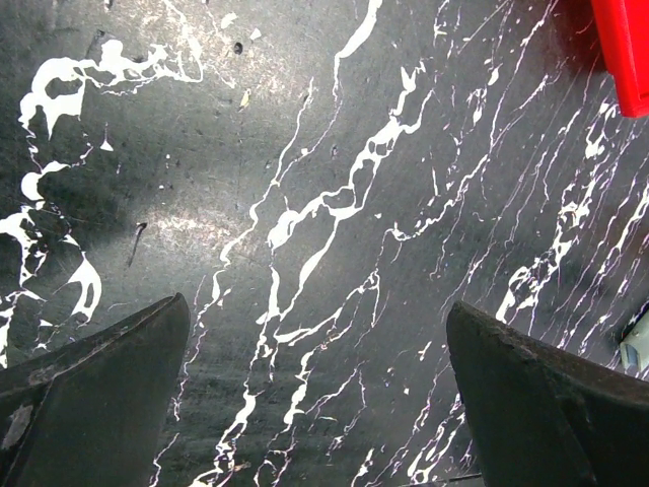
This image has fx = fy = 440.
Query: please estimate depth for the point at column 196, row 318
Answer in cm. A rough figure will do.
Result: 21 cm
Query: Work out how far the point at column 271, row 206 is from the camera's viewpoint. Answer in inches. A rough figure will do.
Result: 8 in
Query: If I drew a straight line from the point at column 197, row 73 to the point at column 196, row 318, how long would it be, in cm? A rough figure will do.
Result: 11 cm
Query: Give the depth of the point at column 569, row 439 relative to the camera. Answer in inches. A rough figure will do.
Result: 3 in
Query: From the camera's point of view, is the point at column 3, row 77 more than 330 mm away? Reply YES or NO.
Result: NO
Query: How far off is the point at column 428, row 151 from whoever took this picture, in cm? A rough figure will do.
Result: 24 cm
